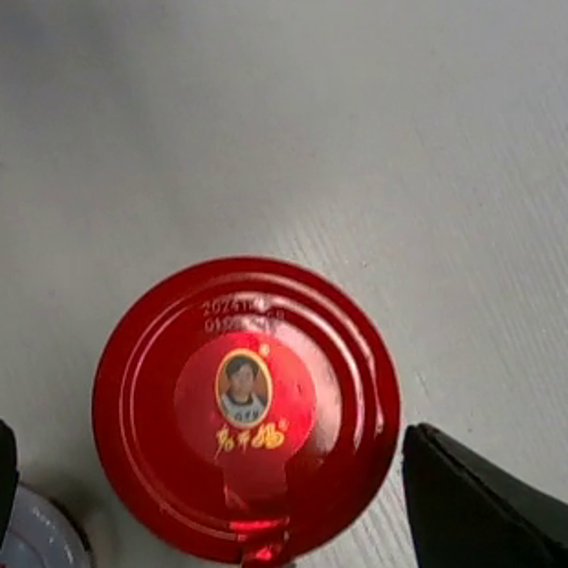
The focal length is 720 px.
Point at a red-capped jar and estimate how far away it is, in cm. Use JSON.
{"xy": [248, 398], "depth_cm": 14.8}
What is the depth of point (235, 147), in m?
0.29
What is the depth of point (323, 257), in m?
0.29
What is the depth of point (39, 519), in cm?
18.3
